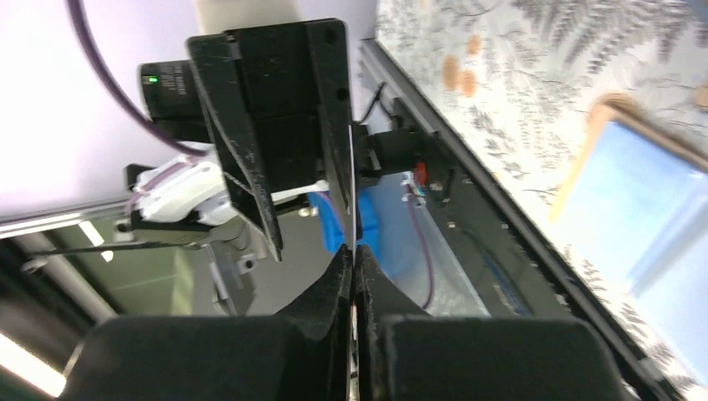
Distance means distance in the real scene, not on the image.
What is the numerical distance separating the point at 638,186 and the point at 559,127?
7.3 centimetres

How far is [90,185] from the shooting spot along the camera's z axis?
0.762 metres

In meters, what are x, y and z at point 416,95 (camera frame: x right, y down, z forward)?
(0.085, -0.157, 0.520)

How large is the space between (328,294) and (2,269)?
330.1 centimetres

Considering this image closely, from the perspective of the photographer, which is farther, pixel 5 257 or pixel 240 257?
pixel 5 257

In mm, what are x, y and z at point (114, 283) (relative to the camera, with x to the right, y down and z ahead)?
(-1982, 644, 2921)

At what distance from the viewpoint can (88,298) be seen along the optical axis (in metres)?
2.825

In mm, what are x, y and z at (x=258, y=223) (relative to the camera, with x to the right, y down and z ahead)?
(-56, 11, 203)

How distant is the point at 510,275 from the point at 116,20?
26.97 inches

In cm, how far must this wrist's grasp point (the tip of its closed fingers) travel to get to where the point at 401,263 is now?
61.9

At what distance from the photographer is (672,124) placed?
198mm

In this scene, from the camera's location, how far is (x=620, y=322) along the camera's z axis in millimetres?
255

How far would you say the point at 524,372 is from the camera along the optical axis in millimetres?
31

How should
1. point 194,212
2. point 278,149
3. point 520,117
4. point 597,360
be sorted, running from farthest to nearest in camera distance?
point 194,212
point 520,117
point 278,149
point 597,360

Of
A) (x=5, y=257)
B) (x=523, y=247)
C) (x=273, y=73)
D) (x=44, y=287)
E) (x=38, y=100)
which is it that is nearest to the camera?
(x=273, y=73)

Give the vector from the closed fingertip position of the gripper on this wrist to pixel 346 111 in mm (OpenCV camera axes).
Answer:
(-6, -72, 58)

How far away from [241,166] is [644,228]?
246 mm

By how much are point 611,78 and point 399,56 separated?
0.366 meters

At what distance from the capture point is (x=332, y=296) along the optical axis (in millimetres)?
88

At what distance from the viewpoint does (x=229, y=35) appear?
7.70 inches

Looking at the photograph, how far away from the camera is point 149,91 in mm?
264

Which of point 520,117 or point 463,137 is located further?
point 463,137

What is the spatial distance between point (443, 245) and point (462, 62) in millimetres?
251

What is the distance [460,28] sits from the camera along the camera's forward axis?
0.378m

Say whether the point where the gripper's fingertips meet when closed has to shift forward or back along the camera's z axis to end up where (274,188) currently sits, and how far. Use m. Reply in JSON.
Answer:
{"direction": "forward", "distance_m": 0.092}

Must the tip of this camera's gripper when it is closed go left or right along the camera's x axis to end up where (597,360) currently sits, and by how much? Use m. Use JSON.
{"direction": "right", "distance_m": 0.022}

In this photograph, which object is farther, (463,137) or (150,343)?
(463,137)
